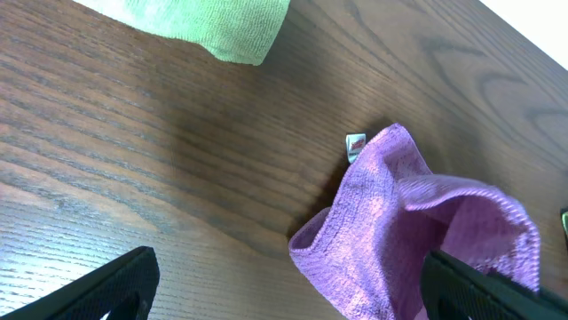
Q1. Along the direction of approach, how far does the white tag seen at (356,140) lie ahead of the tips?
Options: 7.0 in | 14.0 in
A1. 7.0 in

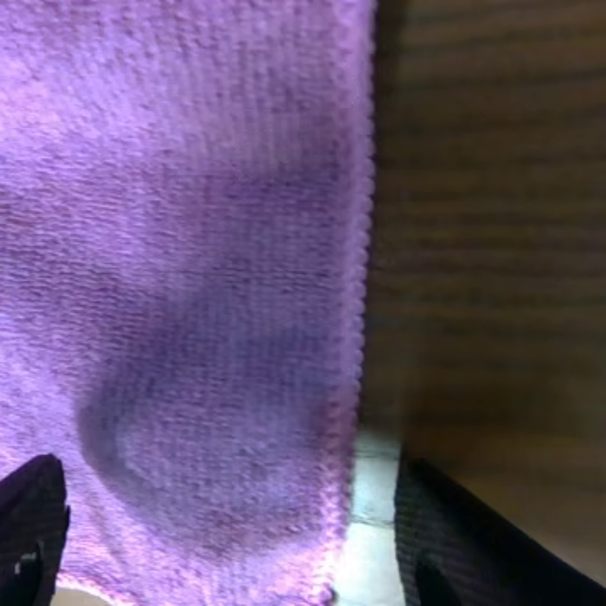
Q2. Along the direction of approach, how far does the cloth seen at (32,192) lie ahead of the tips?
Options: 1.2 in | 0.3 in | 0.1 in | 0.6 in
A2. 1.2 in

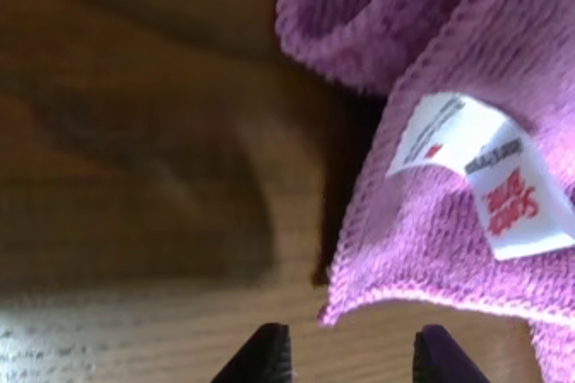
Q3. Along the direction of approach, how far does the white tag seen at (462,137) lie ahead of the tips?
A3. 0.6 in

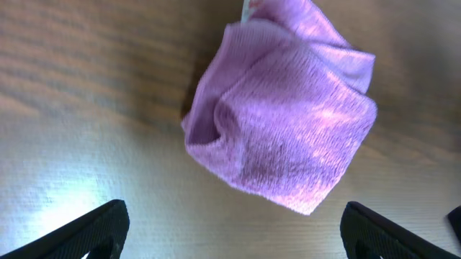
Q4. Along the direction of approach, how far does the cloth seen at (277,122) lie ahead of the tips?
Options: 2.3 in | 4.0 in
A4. 4.0 in

